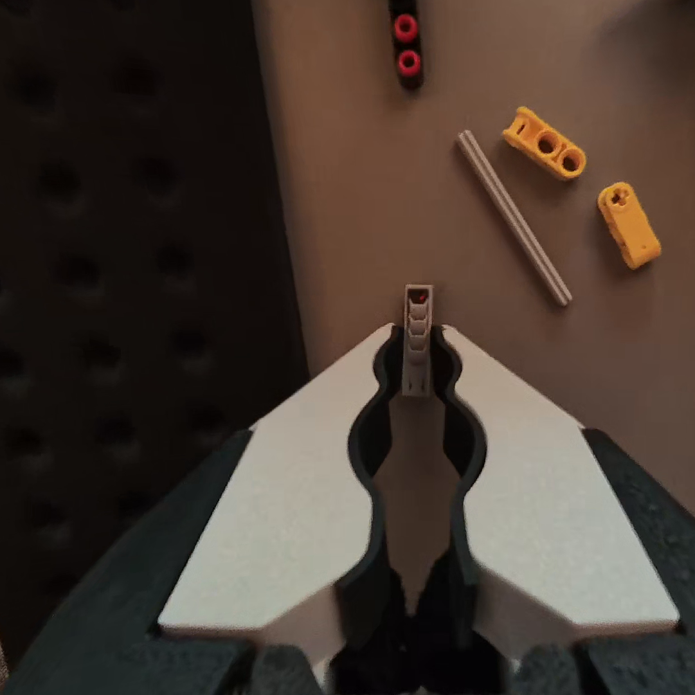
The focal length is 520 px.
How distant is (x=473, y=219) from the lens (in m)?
0.148

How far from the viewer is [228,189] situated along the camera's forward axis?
0.143 metres

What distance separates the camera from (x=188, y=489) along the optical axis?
0.086 m

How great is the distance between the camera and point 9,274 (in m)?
0.147

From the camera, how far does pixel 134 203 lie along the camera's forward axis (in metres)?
0.143

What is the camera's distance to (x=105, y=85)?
0.459 ft

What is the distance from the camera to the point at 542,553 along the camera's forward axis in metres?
0.067

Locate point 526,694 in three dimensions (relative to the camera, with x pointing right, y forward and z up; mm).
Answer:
(19, 51, -38)

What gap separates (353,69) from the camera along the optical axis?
0.149m

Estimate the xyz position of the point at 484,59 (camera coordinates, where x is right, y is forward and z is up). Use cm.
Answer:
(3.9, 14.2, 7.7)

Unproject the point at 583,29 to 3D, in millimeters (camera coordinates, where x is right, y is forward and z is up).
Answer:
(64, 136, 84)

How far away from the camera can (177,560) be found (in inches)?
2.91
